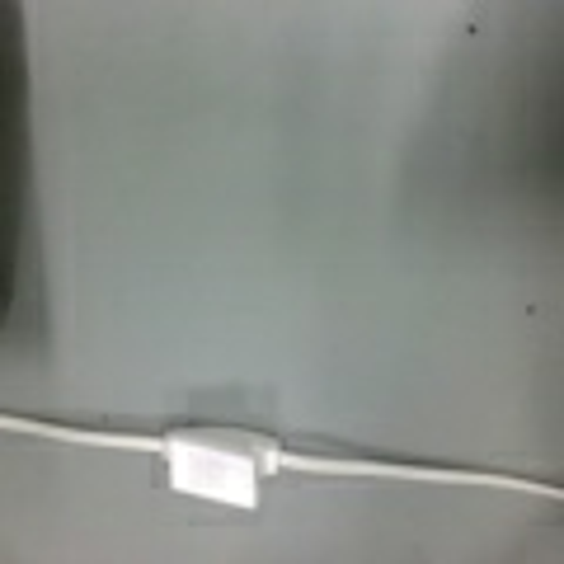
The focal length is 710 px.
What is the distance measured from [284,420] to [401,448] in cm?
6.0

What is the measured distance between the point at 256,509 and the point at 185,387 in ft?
0.264

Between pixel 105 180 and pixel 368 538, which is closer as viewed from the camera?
pixel 105 180

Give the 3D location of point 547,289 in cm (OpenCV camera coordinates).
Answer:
(10.8, -0.7, 31.9)

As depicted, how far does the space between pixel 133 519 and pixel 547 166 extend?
10.80 inches

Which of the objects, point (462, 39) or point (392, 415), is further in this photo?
point (392, 415)

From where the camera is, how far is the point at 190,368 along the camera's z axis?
1.143 feet

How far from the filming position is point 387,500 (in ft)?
1.219

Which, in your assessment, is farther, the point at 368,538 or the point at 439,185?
the point at 368,538

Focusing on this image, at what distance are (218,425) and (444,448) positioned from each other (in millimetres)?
113

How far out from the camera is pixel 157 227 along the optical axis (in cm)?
31.9

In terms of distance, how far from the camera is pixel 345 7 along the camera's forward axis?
0.278 meters

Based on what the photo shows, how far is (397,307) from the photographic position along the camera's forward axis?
1.076 feet

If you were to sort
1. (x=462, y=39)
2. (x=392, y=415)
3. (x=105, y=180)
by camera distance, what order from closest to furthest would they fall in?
(x=462, y=39) < (x=105, y=180) < (x=392, y=415)

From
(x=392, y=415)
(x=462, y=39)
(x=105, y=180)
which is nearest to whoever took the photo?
(x=462, y=39)

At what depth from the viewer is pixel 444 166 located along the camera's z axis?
0.299 meters

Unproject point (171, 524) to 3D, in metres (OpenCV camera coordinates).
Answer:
(-0.072, 0.119, 0.387)

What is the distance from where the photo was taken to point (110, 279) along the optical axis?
13.02 inches

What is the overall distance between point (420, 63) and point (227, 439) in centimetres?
19.1

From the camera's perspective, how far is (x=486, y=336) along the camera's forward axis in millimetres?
330

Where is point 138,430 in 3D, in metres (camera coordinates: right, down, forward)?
(-0.085, 0.064, 0.364)

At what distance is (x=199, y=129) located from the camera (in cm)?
30.0

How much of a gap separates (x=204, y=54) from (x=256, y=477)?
0.193 metres
